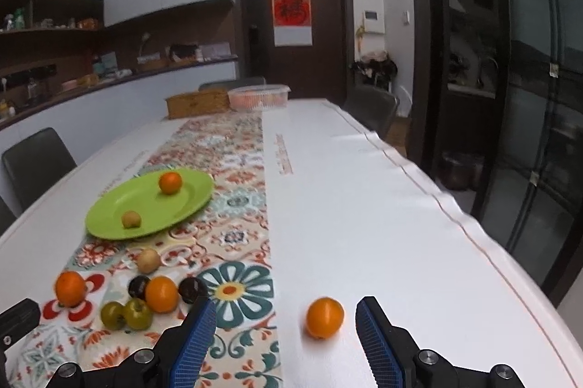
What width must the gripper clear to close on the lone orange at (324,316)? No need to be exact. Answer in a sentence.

It's about 3 centimetres across.

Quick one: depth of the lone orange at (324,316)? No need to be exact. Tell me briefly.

Approximately 21 centimetres.

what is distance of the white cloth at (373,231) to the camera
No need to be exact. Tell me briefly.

Looks like 34 centimetres.

